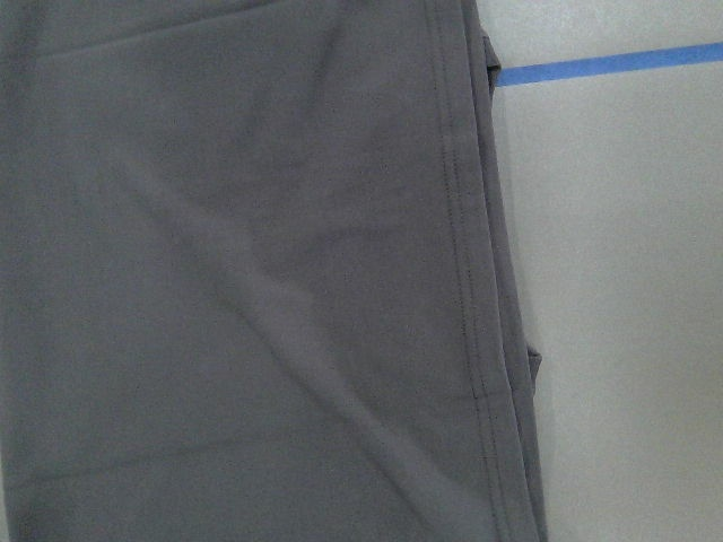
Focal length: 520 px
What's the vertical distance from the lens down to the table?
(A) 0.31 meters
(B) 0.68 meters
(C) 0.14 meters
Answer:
A
